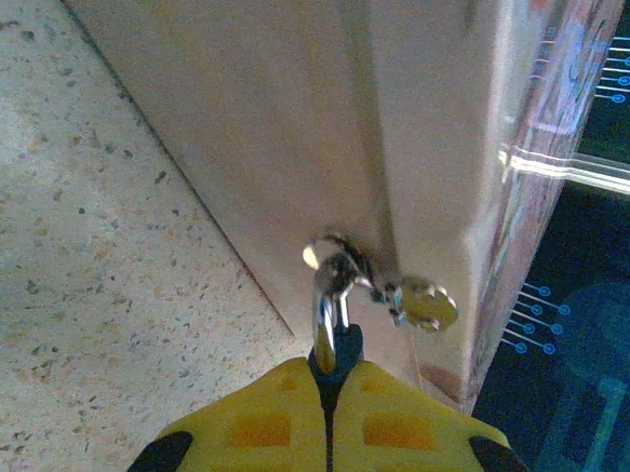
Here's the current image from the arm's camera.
Depth estimate for the spot at pixel (290, 65), please. (in m) Number only.
0.072

Let me know the depth of the spot at pixel (297, 165). (in m) Number only.
0.095

which one closer to camera, the spot at pixel (15, 341) or the spot at pixel (577, 317)?
spot at pixel (15, 341)

the spot at pixel (88, 172) or the spot at pixel (432, 402) nearer to camera
spot at pixel (432, 402)

